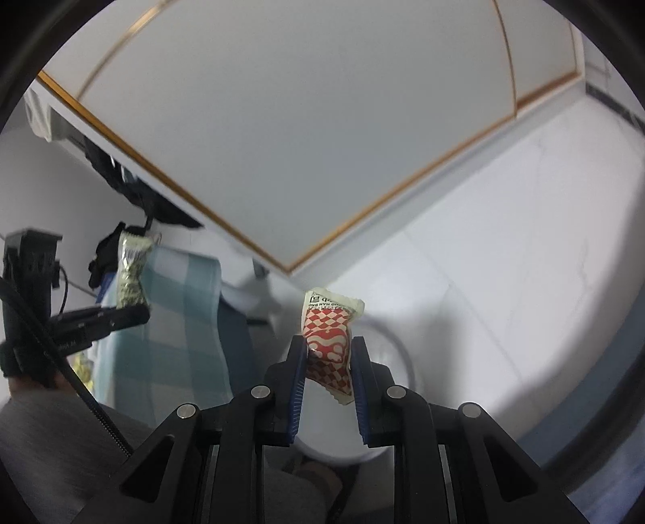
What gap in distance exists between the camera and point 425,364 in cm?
46.6

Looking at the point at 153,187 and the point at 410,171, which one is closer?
the point at 153,187

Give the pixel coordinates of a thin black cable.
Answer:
(81,387)

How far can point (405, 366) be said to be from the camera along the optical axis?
48.3cm

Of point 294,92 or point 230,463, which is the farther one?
point 294,92

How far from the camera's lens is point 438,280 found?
523mm

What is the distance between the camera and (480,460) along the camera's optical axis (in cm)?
4.3

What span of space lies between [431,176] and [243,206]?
1.339 ft

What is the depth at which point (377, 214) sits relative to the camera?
1.724ft

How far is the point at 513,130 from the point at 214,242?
1.257 meters

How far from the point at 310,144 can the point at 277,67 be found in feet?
0.468

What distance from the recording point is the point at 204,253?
3.529ft

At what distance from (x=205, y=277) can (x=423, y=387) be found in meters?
0.514

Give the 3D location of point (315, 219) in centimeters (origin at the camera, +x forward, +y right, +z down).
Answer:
(47.9, -2.5, -11.7)

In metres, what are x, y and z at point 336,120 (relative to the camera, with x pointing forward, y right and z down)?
(0.339, 0.013, -0.253)

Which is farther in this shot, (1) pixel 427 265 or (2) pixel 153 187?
(1) pixel 427 265

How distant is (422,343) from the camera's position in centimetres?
48.7

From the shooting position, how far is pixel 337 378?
0.115m
